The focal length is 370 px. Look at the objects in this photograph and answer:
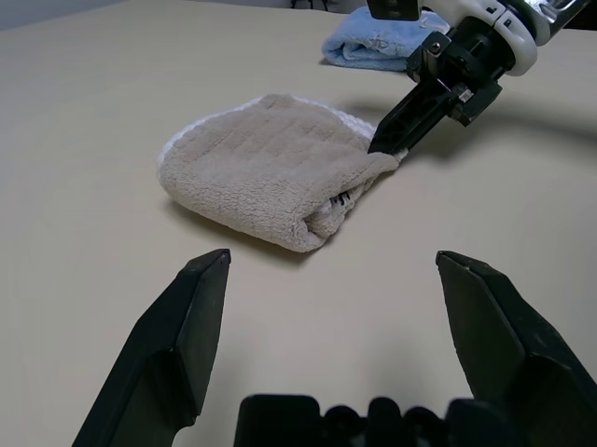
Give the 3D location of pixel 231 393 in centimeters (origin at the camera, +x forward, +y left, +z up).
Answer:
(17.1, 3.1, -7.7)

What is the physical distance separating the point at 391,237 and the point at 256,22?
0.695m

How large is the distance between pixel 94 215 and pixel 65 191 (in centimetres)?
5.2

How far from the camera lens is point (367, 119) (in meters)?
0.388

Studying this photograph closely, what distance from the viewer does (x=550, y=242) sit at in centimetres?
24.0

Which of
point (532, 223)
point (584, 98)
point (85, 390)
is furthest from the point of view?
point (584, 98)

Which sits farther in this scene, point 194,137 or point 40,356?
point 194,137

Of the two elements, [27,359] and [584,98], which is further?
[584,98]

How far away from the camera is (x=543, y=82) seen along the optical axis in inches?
18.19

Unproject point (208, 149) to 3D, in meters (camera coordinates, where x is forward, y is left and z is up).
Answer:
(0.265, 0.064, 0.057)

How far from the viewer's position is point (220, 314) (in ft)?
0.363

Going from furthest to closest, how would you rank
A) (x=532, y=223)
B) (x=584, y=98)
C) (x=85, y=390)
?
(x=584, y=98)
(x=532, y=223)
(x=85, y=390)

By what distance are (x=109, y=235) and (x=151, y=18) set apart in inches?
31.11

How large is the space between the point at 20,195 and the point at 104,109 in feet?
0.572

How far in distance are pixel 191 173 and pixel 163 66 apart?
0.394m

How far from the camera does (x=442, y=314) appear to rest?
0.656 feet

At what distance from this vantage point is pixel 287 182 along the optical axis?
0.242 metres

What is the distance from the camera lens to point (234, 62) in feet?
1.828

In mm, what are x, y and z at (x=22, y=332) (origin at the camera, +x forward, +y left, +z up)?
(199, 150, -57)

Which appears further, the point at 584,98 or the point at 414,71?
the point at 584,98

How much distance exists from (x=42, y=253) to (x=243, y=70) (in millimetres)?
387

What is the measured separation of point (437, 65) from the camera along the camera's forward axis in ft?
0.919

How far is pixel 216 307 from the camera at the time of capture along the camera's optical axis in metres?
0.108
